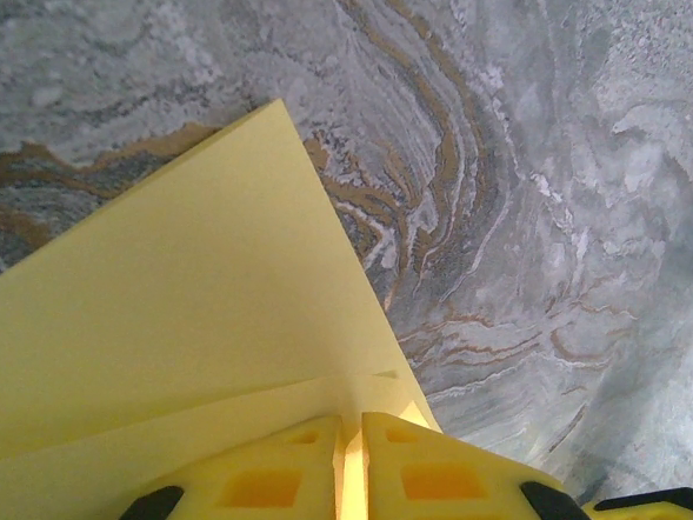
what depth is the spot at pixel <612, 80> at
around 0.122 m
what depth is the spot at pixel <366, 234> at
around 0.085 m
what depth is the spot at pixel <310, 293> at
around 0.079 m
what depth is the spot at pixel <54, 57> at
around 0.051 m
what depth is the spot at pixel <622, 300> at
around 0.165 m
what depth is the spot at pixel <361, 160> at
around 0.080 m
